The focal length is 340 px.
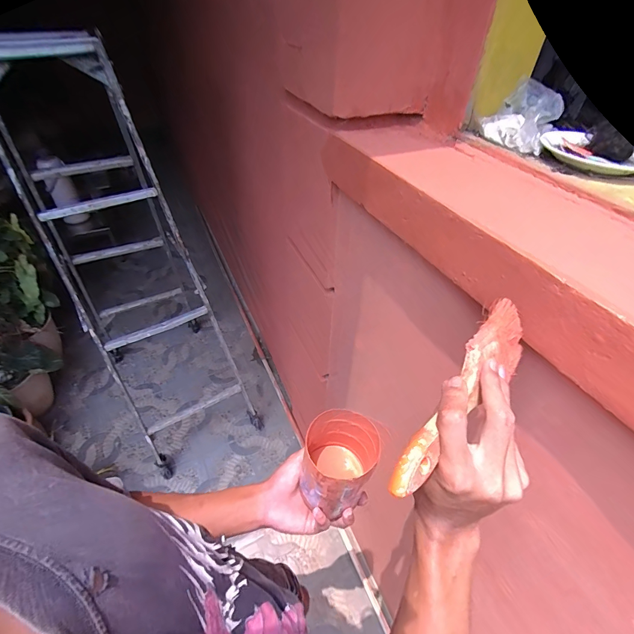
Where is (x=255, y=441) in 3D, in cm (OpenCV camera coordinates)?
(-27.1, 54.5, 150.4)

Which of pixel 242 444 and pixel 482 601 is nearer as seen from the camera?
pixel 482 601

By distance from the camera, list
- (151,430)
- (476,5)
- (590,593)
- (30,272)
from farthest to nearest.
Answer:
(30,272), (151,430), (476,5), (590,593)

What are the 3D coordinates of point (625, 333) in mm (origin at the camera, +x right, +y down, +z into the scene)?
(232, 12, 258)

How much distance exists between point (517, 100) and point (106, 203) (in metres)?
0.89

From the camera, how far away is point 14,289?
145.9 cm

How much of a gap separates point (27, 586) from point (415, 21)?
70.7cm

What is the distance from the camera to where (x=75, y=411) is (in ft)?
5.21

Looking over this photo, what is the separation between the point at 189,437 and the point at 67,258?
85.9cm

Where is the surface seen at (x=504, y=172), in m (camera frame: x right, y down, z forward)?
(0.251, -0.193, 0.458)

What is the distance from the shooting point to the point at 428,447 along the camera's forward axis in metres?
0.24

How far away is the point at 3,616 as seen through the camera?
150 mm

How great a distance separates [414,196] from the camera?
1.387 feet

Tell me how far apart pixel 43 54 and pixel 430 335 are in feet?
2.92

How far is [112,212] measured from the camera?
6.384ft

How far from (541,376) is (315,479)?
0.26 meters

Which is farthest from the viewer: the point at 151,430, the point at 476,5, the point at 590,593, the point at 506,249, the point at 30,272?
the point at 30,272

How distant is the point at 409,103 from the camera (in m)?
0.57

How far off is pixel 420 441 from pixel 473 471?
0.04 m

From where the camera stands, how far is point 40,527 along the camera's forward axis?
0.19 m

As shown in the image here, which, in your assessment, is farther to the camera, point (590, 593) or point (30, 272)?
point (30, 272)

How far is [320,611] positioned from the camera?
3.759 feet

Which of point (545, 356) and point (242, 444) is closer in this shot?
point (545, 356)
